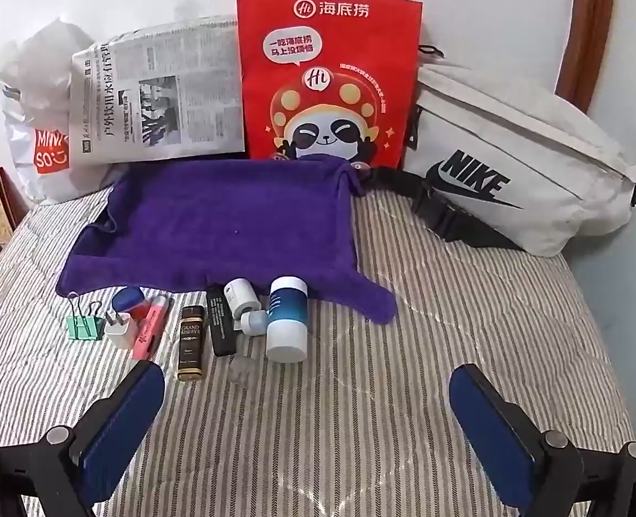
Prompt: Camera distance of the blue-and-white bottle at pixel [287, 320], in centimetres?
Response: 28.9 cm from the camera.

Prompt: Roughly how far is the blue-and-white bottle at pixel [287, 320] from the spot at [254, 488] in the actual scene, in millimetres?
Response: Approximately 146 mm.

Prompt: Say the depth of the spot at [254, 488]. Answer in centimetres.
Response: The spot at [254, 488] sits about 21.3 cm away.

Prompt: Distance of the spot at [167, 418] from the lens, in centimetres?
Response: About 24.8 cm.

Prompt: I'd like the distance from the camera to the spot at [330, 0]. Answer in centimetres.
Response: Estimated at 32.3 cm.

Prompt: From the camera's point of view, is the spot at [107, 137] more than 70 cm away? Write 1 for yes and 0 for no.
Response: 0

